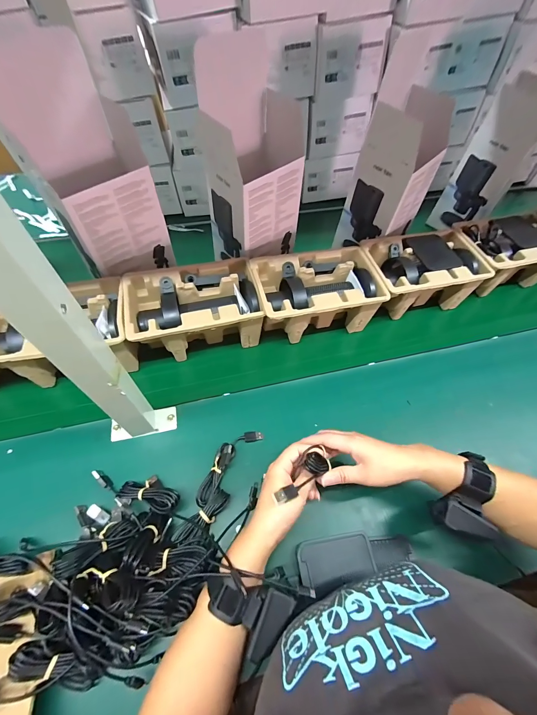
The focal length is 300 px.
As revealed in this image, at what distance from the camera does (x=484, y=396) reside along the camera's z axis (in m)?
0.521

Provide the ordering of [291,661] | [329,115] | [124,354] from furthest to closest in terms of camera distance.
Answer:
[329,115] → [124,354] → [291,661]

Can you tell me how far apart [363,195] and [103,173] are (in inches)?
19.54

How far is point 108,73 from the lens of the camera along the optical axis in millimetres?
545

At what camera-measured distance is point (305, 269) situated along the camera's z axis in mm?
550

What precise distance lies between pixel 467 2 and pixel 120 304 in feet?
2.914

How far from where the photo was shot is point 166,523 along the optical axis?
1.255 ft

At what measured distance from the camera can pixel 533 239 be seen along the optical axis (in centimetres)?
64.7

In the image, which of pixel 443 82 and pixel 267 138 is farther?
pixel 443 82

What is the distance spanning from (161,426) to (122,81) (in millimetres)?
648

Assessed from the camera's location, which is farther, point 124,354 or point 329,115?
point 329,115

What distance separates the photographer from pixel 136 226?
534 millimetres

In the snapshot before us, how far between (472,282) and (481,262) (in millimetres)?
47

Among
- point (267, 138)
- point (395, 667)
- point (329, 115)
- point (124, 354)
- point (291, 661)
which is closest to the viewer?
point (395, 667)

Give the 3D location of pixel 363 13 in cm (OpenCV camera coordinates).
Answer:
(18.3, -66.0, 56.5)

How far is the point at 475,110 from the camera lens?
755 millimetres

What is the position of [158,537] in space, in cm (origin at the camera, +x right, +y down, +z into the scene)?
(-13.9, 22.7, 37.3)

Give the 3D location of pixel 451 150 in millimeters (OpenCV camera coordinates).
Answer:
(525, -595, 848)

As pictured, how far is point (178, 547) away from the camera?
1.179 feet

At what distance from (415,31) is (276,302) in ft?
1.929

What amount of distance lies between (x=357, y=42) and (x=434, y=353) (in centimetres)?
62.7

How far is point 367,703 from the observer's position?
7.94 inches

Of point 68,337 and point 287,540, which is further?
point 287,540
